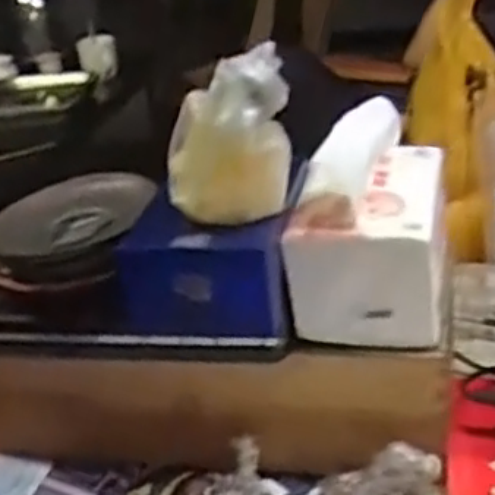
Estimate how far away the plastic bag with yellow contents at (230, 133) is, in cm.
53.0
